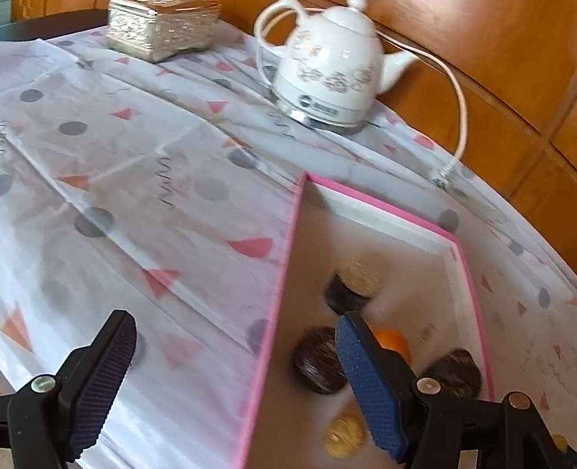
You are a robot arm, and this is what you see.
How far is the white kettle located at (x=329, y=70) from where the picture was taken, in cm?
approx. 39.8 cm
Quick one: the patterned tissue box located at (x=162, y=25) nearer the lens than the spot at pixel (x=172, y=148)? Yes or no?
no
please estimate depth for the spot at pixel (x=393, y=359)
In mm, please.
approx. 90 mm
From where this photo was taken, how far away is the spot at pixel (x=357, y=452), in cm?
approx. 17.6 cm
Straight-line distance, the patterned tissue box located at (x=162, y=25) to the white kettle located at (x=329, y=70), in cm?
approx. 25.4 cm
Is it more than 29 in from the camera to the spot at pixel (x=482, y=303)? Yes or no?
no
